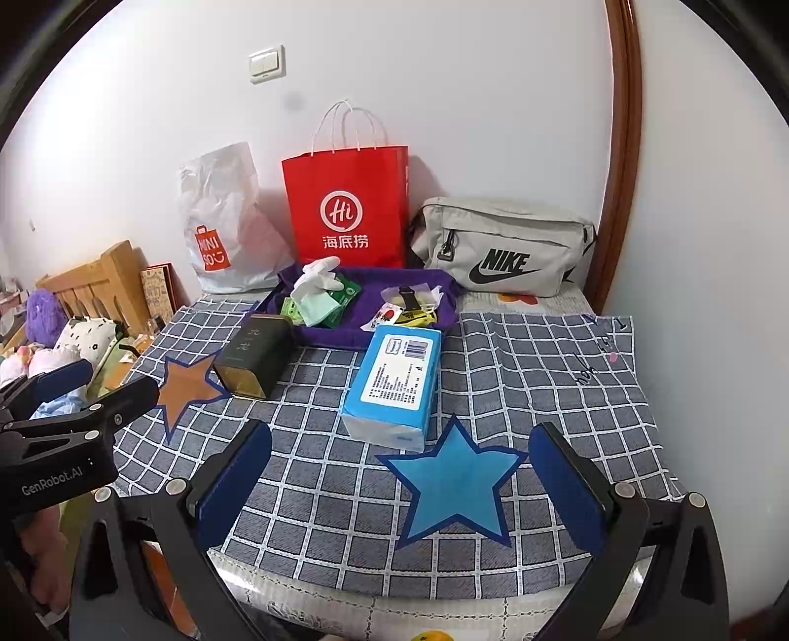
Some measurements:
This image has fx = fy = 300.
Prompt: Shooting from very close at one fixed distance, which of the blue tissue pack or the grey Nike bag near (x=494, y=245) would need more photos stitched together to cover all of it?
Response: the grey Nike bag

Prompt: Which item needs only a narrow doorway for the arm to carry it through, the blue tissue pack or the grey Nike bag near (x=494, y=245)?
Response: the blue tissue pack

